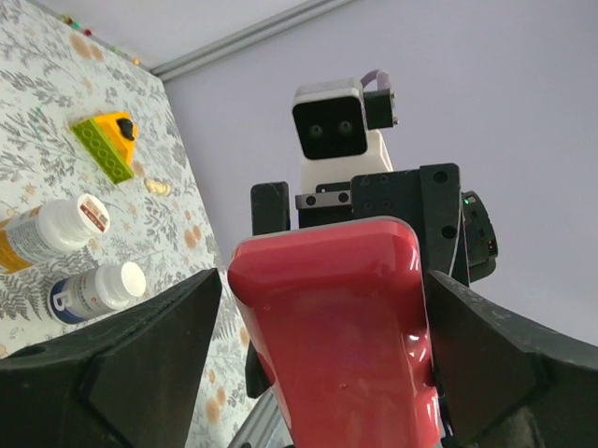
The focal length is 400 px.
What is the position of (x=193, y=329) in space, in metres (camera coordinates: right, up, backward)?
(-0.031, -0.032, -0.122)

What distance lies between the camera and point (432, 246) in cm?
19.1

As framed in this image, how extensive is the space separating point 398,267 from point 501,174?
77.2 cm

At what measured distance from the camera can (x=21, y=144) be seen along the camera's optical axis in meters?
0.470

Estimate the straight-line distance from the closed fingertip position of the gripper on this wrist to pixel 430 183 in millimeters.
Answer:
98

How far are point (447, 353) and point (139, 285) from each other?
1.273 feet

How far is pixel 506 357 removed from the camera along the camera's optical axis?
7.8 centimetres

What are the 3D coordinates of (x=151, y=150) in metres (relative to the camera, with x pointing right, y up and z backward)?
(-0.266, 0.133, -0.748)

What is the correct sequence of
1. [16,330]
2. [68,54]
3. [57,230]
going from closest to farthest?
1. [57,230]
2. [16,330]
3. [68,54]

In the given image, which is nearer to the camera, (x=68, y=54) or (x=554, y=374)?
(x=554, y=374)

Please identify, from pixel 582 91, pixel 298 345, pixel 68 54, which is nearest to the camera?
pixel 298 345

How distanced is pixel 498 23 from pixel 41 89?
801 mm

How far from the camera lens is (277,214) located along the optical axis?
0.227 meters

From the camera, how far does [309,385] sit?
149mm

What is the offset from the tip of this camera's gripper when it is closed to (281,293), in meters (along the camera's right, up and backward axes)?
(-0.013, -0.002, 0.021)

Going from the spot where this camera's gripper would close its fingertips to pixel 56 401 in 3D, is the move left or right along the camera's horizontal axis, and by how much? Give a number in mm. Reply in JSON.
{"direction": "left", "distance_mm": 44}

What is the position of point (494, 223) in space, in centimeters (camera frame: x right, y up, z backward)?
(39.7, 0.1, -78.8)

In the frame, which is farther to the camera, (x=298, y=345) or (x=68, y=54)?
(x=68, y=54)

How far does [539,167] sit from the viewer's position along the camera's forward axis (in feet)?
2.520

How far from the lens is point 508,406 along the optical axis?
0.077 meters

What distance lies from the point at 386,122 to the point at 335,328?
16.0cm

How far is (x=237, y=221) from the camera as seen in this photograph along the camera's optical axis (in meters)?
0.909

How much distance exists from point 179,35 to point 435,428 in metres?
0.851

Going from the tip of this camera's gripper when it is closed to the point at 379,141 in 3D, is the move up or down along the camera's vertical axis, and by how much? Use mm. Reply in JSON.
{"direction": "up", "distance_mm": 73}

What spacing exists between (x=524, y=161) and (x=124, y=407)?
2.828 ft

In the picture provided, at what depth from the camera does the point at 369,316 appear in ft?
0.422
